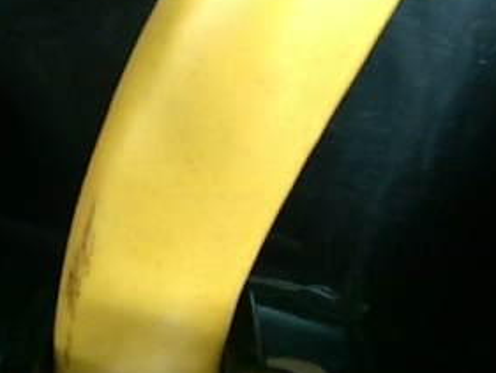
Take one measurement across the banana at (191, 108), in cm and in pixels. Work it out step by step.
Actual size: about 3.6 cm
Opposite edges: (120, 79), (308, 156)
Size in pixels = sqrt((308 - 120)^2 + (156 - 79)^2) = 203 px
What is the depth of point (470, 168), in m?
0.233
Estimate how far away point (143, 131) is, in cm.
11.6
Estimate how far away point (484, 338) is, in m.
0.251
